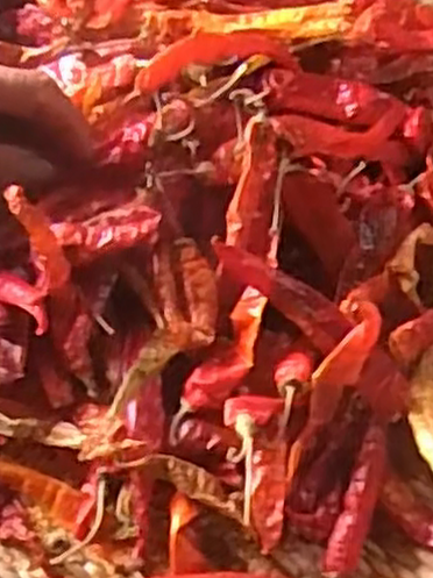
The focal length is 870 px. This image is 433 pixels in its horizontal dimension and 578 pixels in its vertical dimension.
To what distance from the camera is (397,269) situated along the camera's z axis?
382mm

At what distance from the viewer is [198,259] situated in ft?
1.261

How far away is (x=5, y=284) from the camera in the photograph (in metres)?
0.375

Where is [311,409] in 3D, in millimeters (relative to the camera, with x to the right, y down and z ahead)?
(39, 50, 362)

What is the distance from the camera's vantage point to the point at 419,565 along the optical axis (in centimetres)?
36.8

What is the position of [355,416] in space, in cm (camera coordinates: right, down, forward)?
(6.0, 5.5, 37.6)

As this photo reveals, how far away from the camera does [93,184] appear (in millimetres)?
401

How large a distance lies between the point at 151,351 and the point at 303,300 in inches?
2.66

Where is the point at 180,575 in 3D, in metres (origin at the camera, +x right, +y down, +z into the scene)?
(-0.014, 0.113, 0.343)

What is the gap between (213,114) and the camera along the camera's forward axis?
1.441 feet

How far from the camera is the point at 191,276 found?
38.3 centimetres

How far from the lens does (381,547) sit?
37.5 cm

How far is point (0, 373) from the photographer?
385 millimetres
